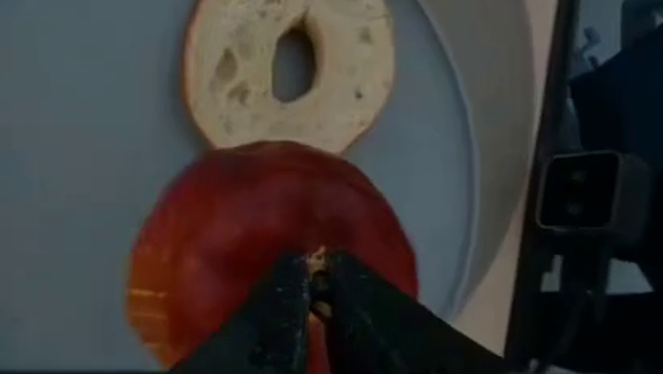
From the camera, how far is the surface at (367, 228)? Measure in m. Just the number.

0.127

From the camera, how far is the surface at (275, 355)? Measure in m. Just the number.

0.063

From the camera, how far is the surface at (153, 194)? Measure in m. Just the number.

0.210

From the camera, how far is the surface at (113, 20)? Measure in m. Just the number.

0.209

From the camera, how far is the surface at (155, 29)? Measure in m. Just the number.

0.218

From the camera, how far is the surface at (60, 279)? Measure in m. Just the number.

0.188

